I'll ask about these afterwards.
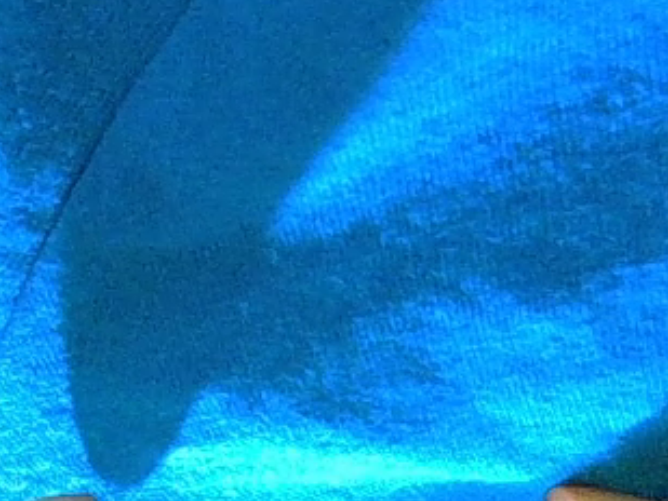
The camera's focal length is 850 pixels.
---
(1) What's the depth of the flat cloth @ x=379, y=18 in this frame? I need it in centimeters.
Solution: 7.0 centimetres, roughly.
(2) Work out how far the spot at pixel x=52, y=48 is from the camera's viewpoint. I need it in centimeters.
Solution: The depth is 8.0 centimetres.
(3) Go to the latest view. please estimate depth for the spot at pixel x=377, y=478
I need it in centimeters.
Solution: The depth is 8.9 centimetres.
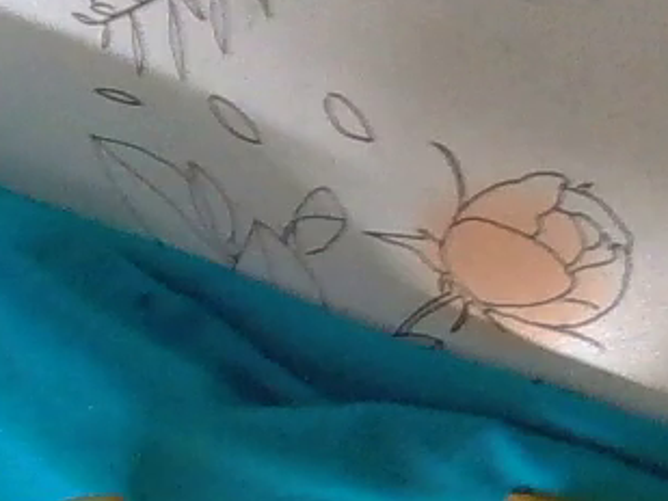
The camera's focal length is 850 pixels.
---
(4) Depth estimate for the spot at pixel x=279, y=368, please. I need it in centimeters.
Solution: It's about 10.4 centimetres away.
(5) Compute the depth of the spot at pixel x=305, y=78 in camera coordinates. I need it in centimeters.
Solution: Around 8.4 centimetres.
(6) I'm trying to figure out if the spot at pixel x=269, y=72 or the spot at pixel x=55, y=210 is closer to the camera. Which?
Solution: The spot at pixel x=269, y=72 sits closer.
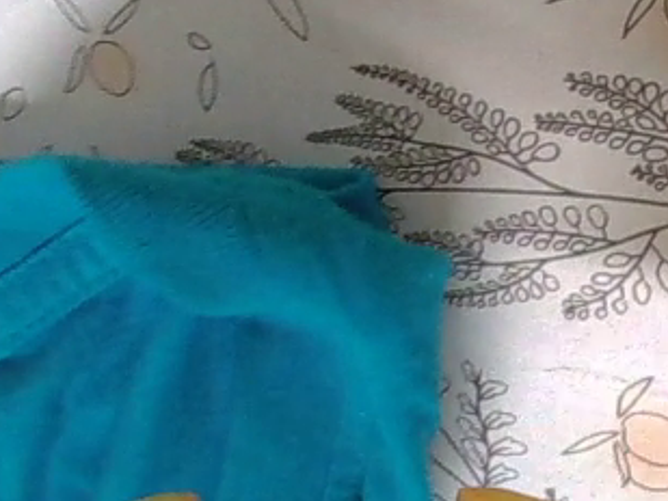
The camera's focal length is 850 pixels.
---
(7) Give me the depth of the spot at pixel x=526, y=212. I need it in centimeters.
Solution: Somewhere near 11.3 centimetres.
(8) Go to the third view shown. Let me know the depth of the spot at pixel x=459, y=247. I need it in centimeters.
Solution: Depth: 12.0 centimetres.
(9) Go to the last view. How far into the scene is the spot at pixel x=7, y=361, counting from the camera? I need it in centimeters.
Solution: About 14.3 centimetres.
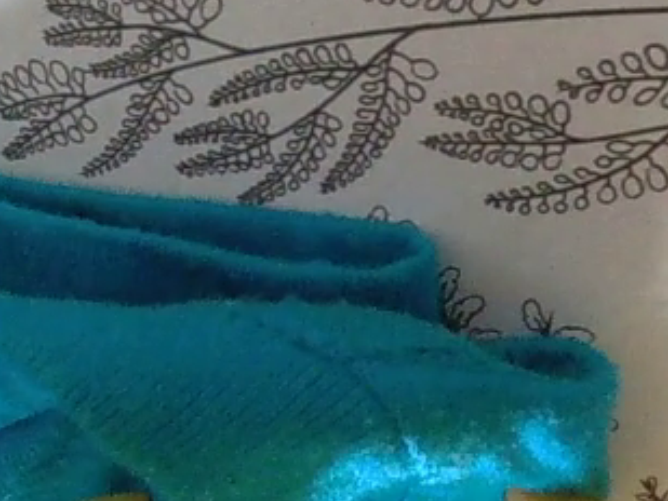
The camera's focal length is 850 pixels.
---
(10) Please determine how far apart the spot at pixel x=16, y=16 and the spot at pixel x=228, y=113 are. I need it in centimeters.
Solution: They're about 2.5 centimetres apart.
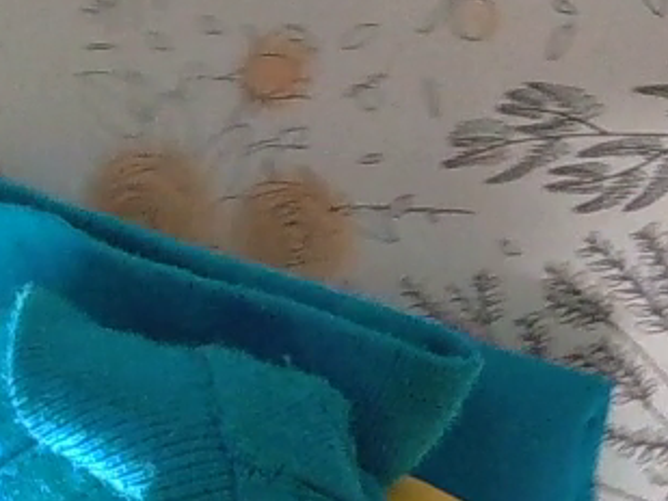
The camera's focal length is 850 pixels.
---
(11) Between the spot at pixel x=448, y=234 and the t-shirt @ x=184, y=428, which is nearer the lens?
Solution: Should be the t-shirt @ x=184, y=428.
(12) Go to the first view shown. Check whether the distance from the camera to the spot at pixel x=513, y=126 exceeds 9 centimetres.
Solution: No
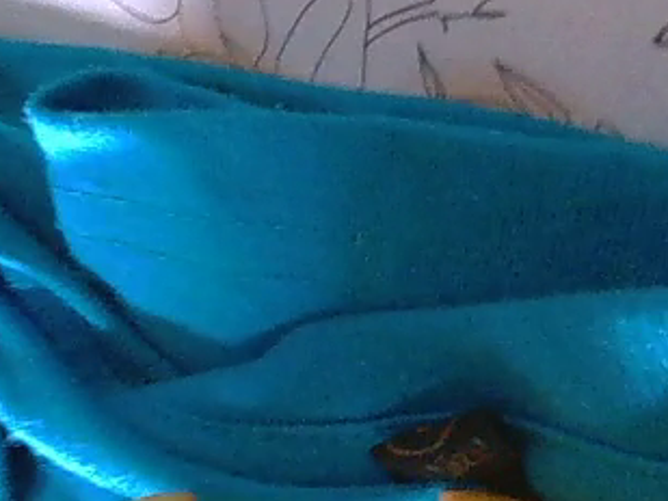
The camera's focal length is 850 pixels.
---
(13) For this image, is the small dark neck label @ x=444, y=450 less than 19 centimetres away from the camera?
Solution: Yes
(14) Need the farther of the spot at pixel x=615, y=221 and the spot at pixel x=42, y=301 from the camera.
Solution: I think the spot at pixel x=42, y=301.
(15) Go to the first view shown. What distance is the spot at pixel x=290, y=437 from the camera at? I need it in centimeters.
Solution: 8.8 centimetres, roughly.
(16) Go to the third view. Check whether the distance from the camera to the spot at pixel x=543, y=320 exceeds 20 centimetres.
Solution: No
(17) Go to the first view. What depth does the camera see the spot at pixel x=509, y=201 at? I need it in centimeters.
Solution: Its depth is about 7.3 centimetres.
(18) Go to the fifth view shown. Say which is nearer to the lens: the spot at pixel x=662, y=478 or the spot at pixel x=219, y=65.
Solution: The nearer one is the spot at pixel x=662, y=478.
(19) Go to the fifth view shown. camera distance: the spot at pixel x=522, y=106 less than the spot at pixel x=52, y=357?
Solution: No
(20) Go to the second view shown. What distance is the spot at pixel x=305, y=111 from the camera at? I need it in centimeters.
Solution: The camera is 8.7 centimetres from the spot at pixel x=305, y=111.
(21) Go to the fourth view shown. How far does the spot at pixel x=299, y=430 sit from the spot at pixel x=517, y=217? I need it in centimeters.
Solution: Roughly 2.8 centimetres in a straight line.
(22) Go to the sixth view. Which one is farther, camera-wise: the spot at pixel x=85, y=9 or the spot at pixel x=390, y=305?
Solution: The spot at pixel x=85, y=9 is farther.
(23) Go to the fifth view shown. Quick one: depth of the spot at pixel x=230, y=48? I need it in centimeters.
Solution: Maybe 20.0 centimetres.
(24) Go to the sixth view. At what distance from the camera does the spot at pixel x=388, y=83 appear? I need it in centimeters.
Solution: The camera is 9.1 centimetres from the spot at pixel x=388, y=83.
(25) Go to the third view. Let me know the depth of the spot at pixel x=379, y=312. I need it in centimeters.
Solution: I'd say 11.5 centimetres.
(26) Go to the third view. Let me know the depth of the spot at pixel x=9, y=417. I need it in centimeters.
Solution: It's about 14.6 centimetres away.
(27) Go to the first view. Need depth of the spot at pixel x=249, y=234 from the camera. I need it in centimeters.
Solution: Depth: 8.3 centimetres.
